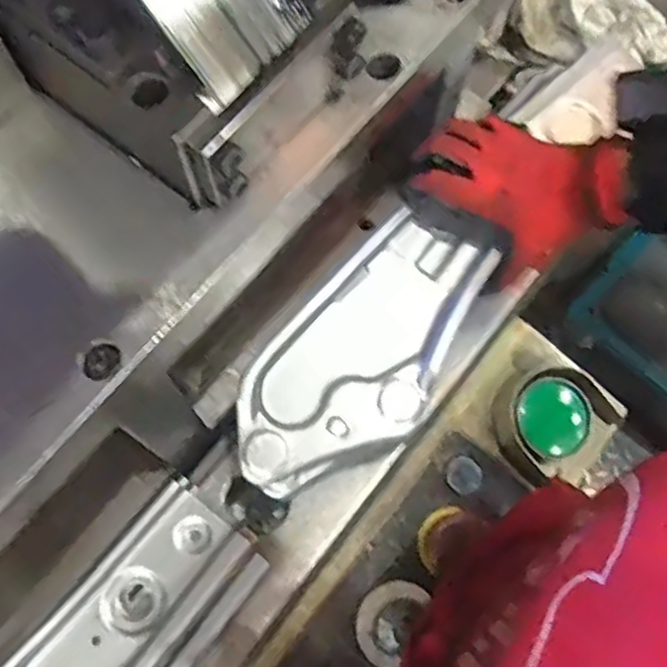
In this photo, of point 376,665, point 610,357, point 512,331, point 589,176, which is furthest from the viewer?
point 610,357

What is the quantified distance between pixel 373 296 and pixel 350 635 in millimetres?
283

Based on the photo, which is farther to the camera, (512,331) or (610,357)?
(610,357)

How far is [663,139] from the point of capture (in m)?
0.42

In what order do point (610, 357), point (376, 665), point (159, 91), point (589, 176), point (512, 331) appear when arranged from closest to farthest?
point (159, 91)
point (589, 176)
point (376, 665)
point (512, 331)
point (610, 357)

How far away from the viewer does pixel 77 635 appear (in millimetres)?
482

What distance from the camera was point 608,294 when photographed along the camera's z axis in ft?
4.90

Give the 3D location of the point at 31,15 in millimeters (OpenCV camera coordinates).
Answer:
(-146, -154, 349)

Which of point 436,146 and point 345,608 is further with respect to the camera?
point 345,608

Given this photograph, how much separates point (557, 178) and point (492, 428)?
229 millimetres

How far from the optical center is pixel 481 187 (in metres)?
0.48

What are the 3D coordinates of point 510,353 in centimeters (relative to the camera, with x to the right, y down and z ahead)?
(15.8, 1.8, 61.7)

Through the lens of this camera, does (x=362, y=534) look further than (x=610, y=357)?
No

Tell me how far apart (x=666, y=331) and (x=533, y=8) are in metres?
1.00

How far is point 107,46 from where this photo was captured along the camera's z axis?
337mm

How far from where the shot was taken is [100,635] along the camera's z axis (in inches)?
19.07

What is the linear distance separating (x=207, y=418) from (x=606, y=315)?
47.61 inches

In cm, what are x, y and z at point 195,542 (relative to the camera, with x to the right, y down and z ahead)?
(-9.8, 15.0, 50.0)

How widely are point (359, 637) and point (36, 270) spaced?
369mm

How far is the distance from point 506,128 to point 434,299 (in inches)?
6.51

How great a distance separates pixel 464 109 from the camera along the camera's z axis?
0.66 m

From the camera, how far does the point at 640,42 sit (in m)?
0.66

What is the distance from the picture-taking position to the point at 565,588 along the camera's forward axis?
0.25 meters
